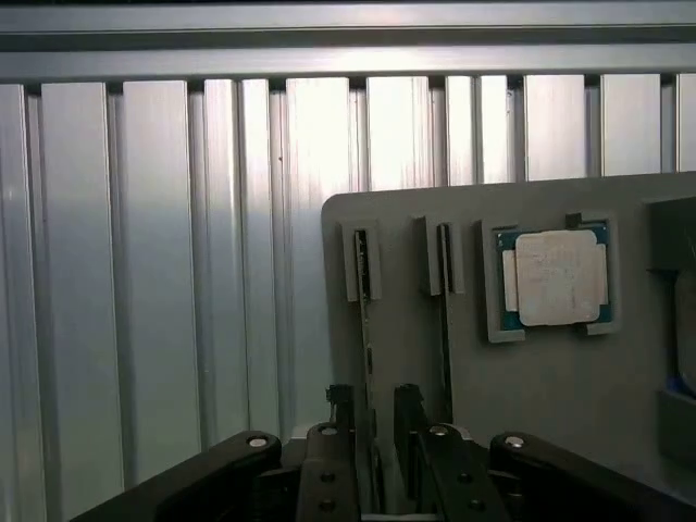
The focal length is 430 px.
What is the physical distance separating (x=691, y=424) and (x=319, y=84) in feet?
0.776

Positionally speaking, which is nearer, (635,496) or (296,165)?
(635,496)

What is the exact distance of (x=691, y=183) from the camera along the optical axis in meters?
0.212

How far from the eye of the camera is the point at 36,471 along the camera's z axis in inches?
8.22

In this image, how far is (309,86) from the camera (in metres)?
0.210

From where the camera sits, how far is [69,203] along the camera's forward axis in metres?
0.207

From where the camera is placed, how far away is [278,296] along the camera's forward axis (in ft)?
0.696

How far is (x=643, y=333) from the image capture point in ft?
0.692

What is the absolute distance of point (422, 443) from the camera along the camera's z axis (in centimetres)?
10.5

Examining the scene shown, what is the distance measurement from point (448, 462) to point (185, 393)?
0.157m

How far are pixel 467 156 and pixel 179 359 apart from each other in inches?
6.86

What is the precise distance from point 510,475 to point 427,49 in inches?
7.61

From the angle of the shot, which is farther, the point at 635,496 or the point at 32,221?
the point at 32,221

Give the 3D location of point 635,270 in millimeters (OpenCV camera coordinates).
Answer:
(143, 2, 210)

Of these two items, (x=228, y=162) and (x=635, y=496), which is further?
(x=228, y=162)

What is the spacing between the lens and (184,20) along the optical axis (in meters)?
0.206

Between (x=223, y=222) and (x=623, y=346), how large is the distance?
207mm

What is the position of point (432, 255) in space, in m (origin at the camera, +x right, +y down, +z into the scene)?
(0.037, -0.005, 0.186)

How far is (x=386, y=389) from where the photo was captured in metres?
0.208

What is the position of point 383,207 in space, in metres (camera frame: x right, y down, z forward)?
(0.018, -0.029, 0.207)

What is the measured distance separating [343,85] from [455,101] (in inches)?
2.22
